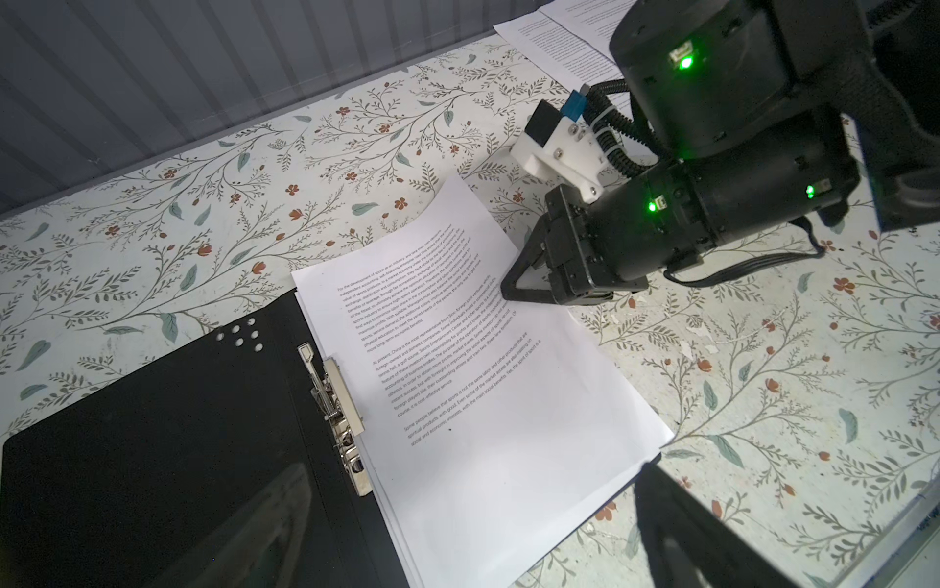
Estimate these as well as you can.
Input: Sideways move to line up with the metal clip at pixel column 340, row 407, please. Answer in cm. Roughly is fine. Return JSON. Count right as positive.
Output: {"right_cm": -11}
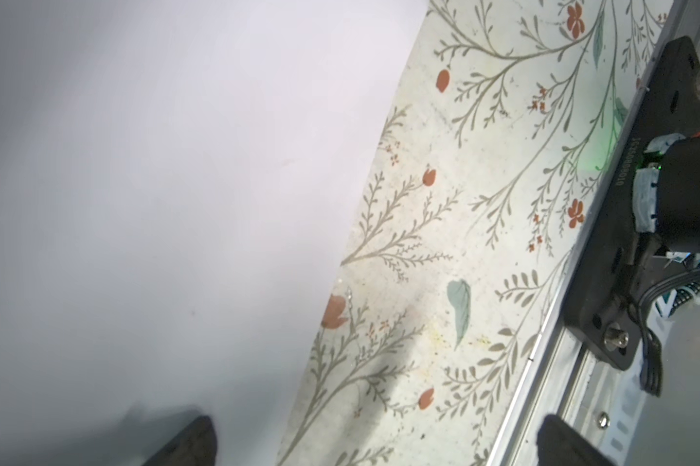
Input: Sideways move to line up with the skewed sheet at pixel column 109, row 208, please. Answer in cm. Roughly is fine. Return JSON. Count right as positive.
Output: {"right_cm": -7}
